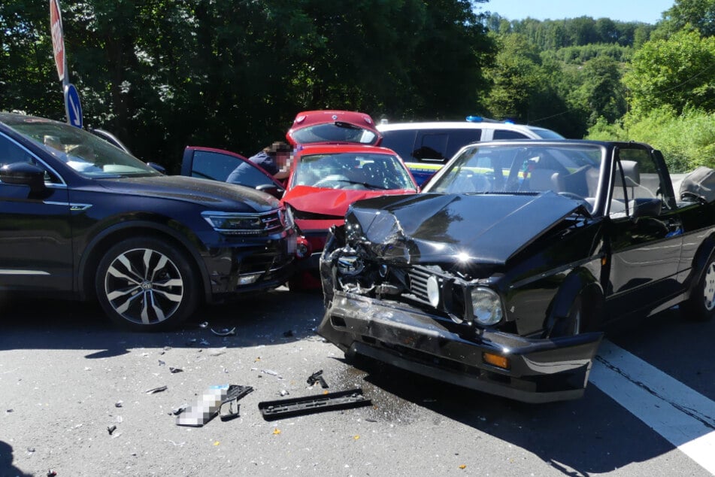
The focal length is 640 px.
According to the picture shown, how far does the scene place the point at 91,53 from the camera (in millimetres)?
15461

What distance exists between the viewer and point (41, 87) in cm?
1605

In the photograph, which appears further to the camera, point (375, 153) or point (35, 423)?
point (375, 153)

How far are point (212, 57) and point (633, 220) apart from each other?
14887 mm

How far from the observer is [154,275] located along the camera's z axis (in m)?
5.28

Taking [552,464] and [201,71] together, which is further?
[201,71]

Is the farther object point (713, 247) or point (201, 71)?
point (201, 71)

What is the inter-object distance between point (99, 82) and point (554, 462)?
601 inches

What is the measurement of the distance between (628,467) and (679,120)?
122 ft

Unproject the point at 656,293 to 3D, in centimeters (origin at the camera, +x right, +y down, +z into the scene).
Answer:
(251, 46, 535)

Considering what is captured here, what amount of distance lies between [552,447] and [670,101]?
6344 cm

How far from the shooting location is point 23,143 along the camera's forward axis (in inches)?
209

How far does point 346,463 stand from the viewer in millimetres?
3273

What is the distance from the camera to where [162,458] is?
3285 millimetres

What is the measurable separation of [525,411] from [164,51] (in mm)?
15567

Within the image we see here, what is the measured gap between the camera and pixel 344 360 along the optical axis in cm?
485

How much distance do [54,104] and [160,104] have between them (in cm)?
266

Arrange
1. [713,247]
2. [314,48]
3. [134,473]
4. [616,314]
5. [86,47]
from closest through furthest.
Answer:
[134,473]
[616,314]
[713,247]
[86,47]
[314,48]

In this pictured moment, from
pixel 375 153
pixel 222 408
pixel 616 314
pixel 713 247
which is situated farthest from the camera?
pixel 375 153

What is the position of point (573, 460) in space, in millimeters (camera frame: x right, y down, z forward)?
(1151, 1185, 3396)

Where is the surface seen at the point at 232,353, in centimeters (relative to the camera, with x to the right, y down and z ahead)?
(-96, 89, 491)

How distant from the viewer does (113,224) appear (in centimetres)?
522

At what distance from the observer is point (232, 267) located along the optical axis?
532 cm
